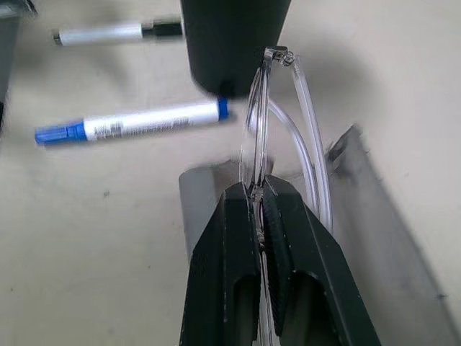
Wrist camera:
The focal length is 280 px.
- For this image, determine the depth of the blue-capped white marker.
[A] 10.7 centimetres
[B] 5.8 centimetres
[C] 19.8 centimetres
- [C]
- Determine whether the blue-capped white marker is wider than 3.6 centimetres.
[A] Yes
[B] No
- [B]
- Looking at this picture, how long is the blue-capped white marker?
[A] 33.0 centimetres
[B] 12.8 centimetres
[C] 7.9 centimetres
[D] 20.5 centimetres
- [B]
